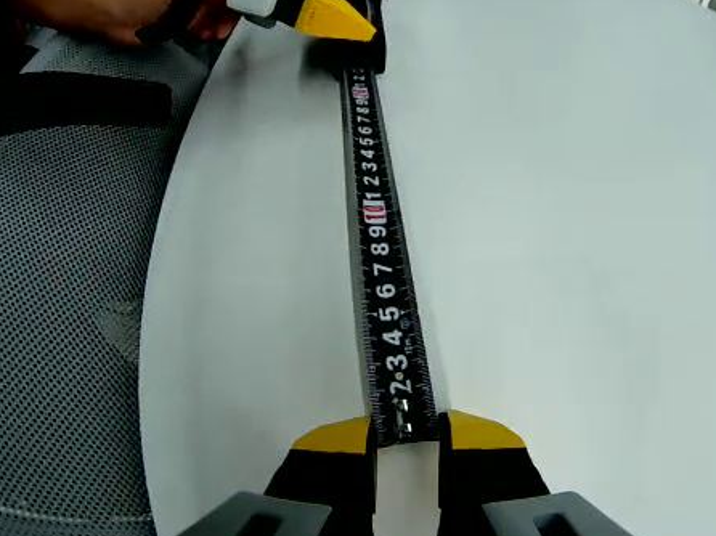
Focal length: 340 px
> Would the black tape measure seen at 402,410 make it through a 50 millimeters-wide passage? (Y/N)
Y
